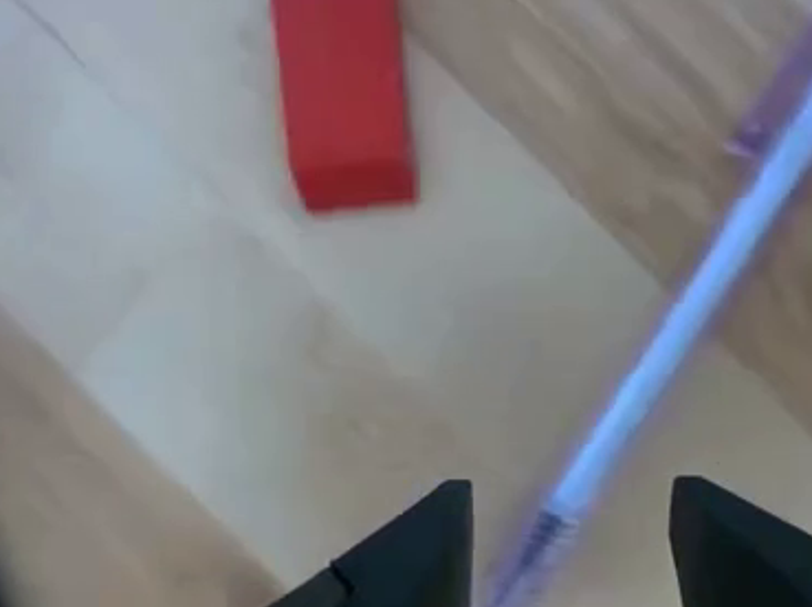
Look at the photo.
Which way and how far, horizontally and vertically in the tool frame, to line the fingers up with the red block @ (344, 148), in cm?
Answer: Left by 3.8 cm; up by 5.3 cm.
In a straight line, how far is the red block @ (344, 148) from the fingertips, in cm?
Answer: Roughly 7.1 cm.
